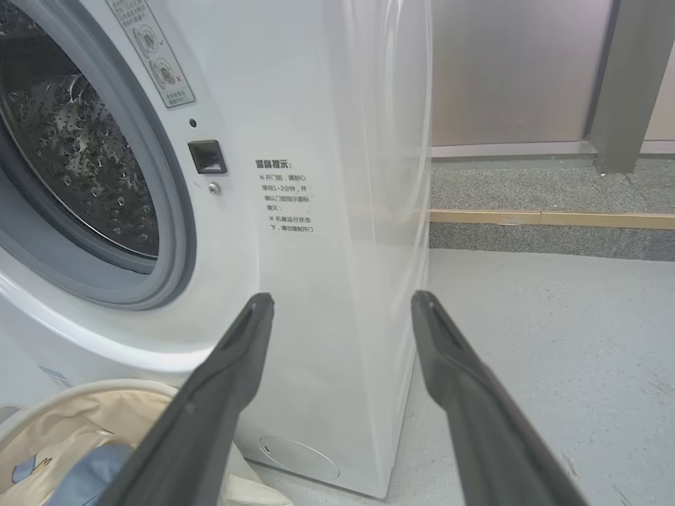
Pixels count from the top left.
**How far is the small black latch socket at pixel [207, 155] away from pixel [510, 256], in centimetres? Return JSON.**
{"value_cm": 83.9}

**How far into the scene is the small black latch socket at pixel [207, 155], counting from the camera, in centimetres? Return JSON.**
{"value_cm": 23.7}

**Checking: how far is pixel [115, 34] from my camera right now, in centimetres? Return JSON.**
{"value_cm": 20.7}

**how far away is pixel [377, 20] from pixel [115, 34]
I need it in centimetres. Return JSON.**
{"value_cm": 16.5}

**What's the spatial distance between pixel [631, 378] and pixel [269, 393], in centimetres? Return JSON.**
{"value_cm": 60.9}

